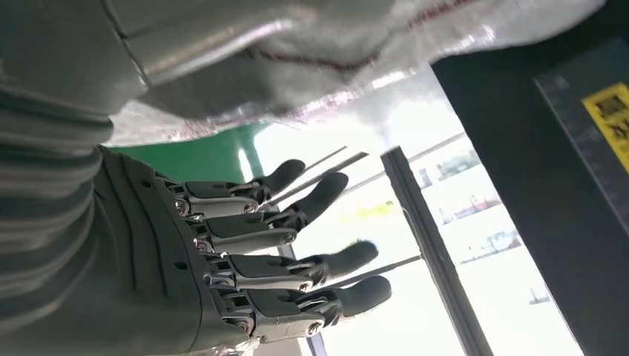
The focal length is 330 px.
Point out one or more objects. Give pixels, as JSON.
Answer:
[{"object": "grey parcel", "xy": [319, 52]}]

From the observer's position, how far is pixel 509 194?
0.908ft

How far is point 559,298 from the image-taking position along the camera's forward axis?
10.27 inches

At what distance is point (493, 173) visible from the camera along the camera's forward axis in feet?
0.932

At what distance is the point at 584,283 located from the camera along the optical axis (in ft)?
0.827

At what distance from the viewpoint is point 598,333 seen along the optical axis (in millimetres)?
249
